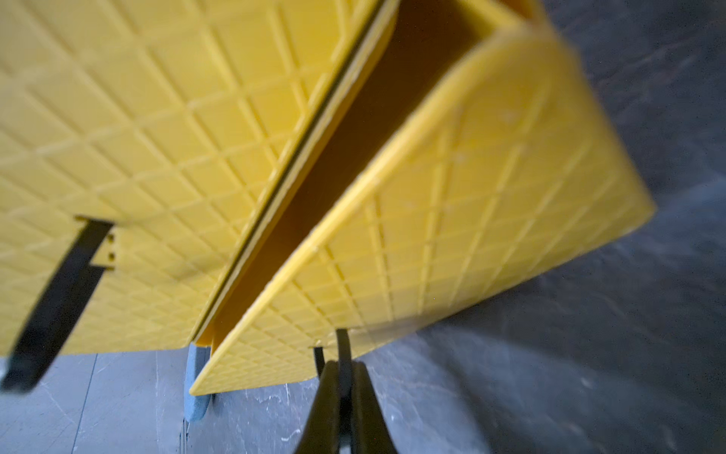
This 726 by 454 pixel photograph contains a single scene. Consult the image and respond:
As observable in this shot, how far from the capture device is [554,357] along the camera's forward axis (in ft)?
0.24

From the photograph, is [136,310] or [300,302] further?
[136,310]

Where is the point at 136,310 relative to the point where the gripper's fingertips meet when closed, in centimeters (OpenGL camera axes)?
(-8.4, 2.1, -0.4)

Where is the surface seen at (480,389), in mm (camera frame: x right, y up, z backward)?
(45, -51, -86)

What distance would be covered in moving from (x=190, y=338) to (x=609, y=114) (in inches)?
7.37

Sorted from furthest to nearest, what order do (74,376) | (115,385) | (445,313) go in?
(115,385) → (74,376) → (445,313)

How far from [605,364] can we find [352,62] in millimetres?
90

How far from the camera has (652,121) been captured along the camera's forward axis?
6.6 centimetres

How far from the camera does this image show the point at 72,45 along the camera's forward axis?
3.6cm

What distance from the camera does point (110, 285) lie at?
0.273ft

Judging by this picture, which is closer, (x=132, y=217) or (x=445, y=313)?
(x=132, y=217)

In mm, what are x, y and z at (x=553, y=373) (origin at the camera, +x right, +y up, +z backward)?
(58, -38, -72)

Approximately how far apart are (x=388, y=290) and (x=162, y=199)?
0.06 m

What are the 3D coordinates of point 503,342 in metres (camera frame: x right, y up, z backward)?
(0.050, -0.035, -0.083)

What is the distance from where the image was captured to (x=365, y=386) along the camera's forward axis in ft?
0.26

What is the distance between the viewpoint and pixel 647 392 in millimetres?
58

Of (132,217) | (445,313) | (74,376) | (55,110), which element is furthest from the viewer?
(74,376)

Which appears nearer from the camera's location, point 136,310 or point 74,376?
point 136,310

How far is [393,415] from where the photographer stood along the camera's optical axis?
0.371 feet

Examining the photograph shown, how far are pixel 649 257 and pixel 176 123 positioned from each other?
0.11 metres

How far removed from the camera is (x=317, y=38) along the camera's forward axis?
41mm

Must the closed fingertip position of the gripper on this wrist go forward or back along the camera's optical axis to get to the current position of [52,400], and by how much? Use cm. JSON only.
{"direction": "forward", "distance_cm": 34.6}

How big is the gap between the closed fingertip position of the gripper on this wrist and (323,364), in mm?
15

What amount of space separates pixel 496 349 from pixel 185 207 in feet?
0.33

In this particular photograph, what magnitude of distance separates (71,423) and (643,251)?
766 millimetres

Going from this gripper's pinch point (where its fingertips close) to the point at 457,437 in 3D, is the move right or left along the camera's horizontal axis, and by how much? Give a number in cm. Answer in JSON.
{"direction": "right", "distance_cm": 3.7}

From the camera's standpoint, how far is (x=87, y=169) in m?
0.05
